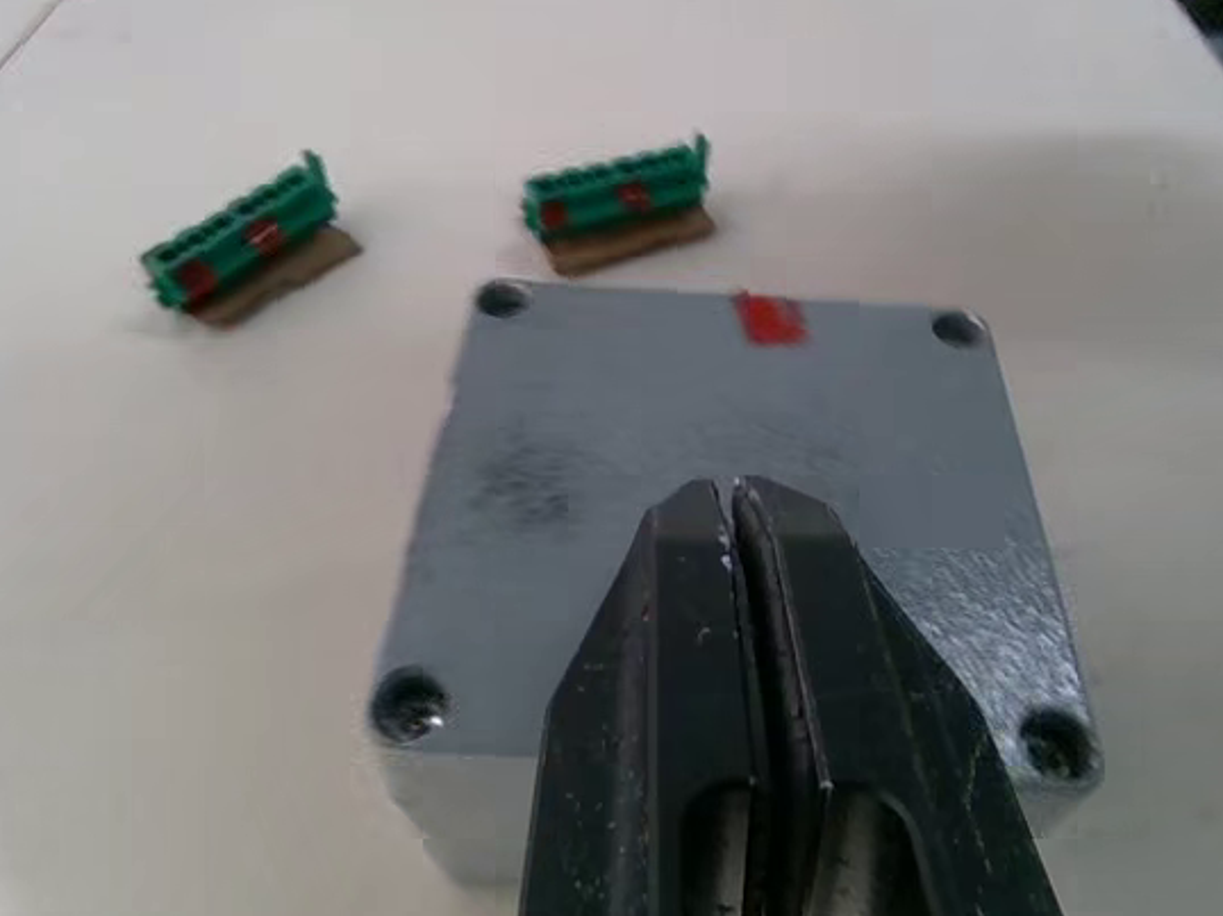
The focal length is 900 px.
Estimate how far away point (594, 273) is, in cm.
21.6
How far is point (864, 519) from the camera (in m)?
0.11
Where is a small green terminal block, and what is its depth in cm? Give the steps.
Pixel: (214, 255)
Edge pixels: (155, 290), (327, 183)
Size in pixels = sqrt((327 - 155)^2 + (290 - 183)^2) = 203 px
Physical size ≈ 4.6 cm
Depth = focal length * physical size / size in pixels = 900 * 4.6 / 203 = 20.4 cm
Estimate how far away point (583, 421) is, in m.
0.12
